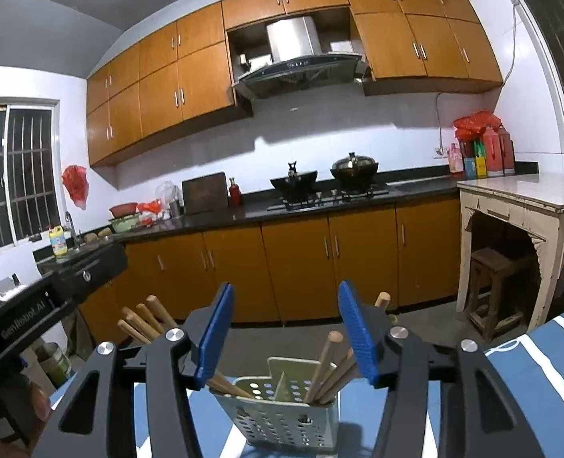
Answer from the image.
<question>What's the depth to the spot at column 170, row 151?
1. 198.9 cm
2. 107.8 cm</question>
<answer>1</answer>
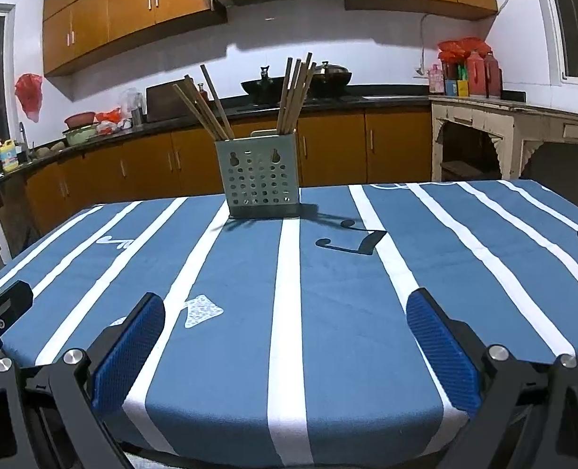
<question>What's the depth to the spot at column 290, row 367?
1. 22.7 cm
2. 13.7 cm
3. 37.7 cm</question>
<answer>1</answer>
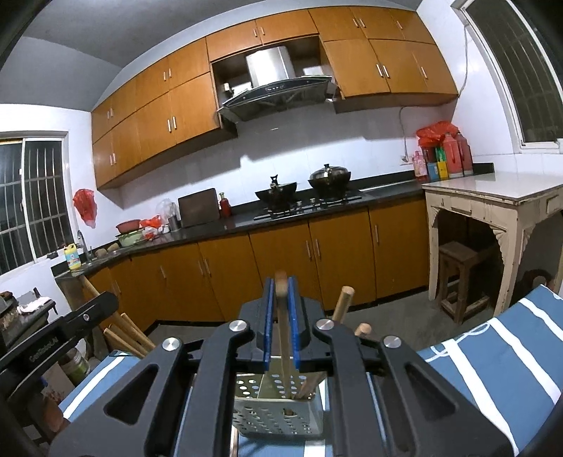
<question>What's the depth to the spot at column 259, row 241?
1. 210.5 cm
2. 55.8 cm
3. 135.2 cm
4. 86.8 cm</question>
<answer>3</answer>
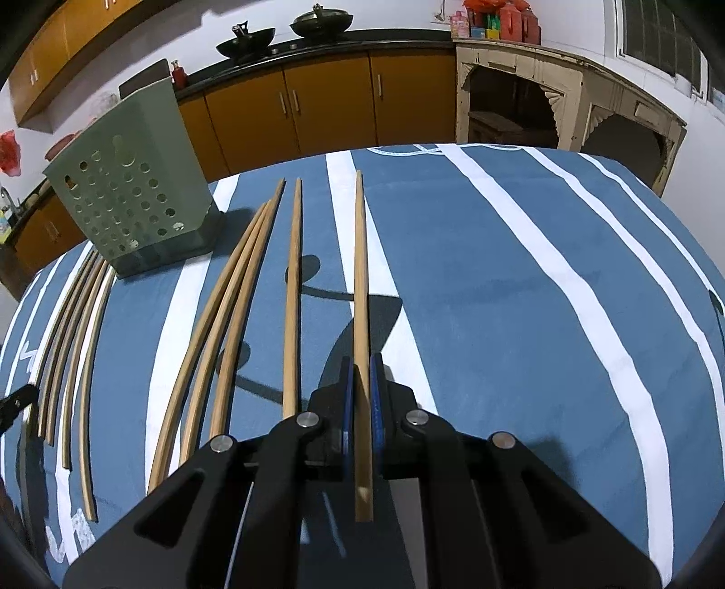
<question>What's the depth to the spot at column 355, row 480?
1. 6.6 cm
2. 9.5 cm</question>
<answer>2</answer>
